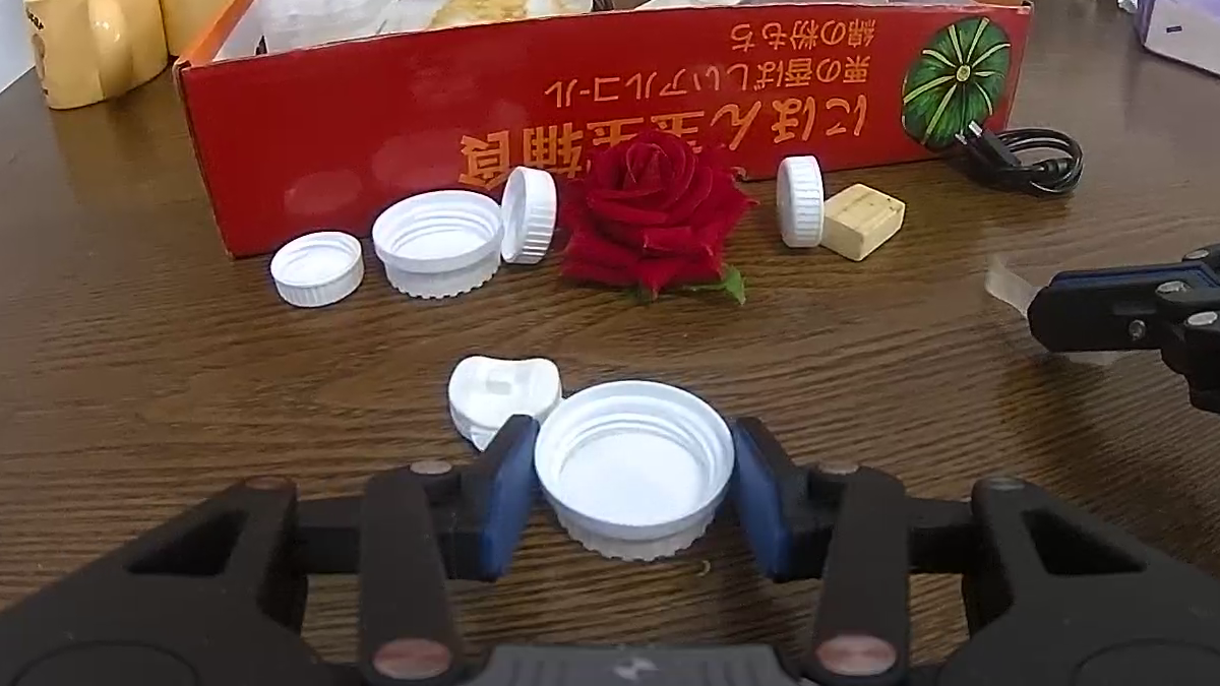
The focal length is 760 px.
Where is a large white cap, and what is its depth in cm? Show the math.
Pixel: (632, 476)
Edge pixels: (622, 558), (644, 381)
Size in pixels = sqrt((644 - 622)^2 + (558 - 381)^2) = 178 px
Physical size: about 3.8 cm
Depth = focal length * physical size / size in pixels = 760 * 3.8 / 178 = 16.2 cm
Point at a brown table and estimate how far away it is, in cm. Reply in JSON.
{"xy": [83, 385], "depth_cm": 18.2}
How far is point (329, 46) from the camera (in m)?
0.208
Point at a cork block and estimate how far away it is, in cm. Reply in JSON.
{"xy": [862, 216], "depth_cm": 24.3}
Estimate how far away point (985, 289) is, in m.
0.230
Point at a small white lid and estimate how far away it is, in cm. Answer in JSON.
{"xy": [501, 385], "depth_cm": 17.8}
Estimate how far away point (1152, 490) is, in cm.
15.5
